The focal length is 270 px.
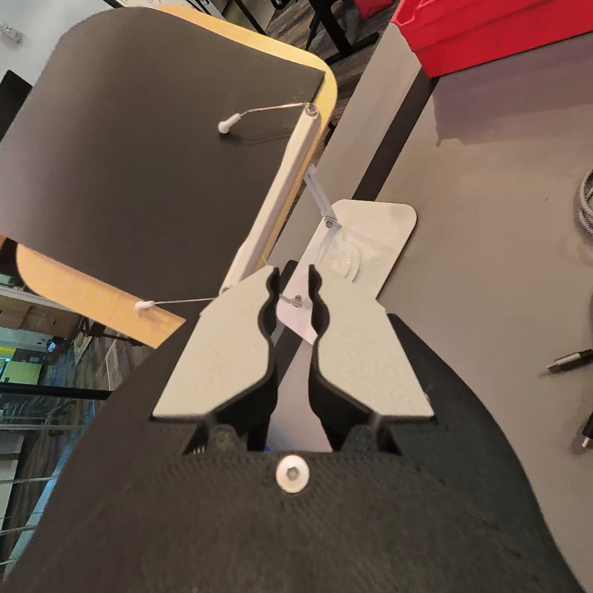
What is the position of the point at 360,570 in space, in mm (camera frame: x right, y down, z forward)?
(9, 40, 40)

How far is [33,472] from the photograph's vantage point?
3.93 m

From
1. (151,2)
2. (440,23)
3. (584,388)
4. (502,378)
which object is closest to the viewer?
(584,388)

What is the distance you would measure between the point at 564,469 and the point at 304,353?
268 mm

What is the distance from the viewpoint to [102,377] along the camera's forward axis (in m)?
3.48

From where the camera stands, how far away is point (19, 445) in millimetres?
4508

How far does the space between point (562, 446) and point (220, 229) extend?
32.4 centimetres

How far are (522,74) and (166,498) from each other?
48.6cm

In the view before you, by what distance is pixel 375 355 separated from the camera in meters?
0.08

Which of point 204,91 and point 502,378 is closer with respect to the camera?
point 502,378

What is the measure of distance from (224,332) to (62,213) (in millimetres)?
300

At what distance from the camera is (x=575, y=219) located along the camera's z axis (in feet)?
0.76

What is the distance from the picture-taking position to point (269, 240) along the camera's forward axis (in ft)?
0.85

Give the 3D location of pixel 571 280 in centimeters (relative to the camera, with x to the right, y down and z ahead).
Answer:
(22.8, -1.4, 22.2)

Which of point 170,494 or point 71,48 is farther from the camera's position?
point 71,48

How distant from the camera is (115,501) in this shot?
47mm

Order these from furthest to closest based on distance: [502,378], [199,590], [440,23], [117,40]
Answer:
[440,23], [117,40], [502,378], [199,590]

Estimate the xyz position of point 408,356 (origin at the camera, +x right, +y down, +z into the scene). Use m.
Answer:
(0.033, 0.017, 0.078)

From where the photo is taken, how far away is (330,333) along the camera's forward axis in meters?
0.09

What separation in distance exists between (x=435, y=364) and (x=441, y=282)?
249 millimetres

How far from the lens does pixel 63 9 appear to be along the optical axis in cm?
277.7

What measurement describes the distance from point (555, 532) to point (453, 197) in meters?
0.31

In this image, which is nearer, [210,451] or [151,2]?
[210,451]
